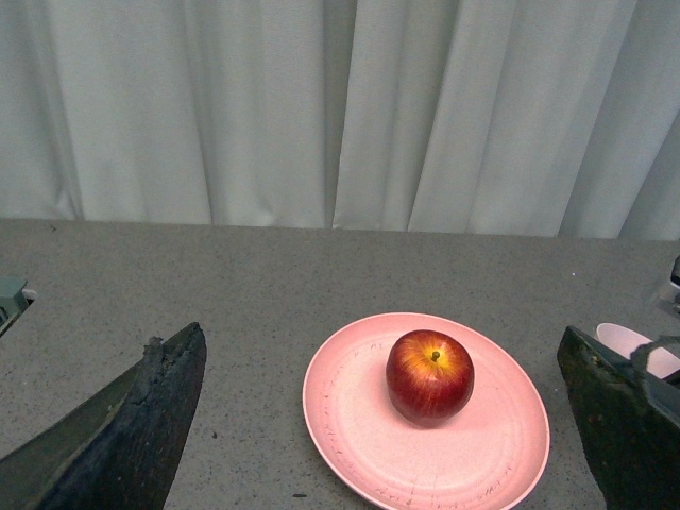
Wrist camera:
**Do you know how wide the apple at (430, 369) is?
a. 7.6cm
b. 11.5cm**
a. 7.6cm

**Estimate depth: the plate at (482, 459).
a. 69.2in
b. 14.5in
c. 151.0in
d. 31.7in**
b. 14.5in

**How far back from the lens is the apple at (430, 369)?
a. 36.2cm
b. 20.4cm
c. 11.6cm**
a. 36.2cm

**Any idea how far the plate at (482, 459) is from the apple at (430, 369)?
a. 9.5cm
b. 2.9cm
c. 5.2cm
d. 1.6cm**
a. 9.5cm

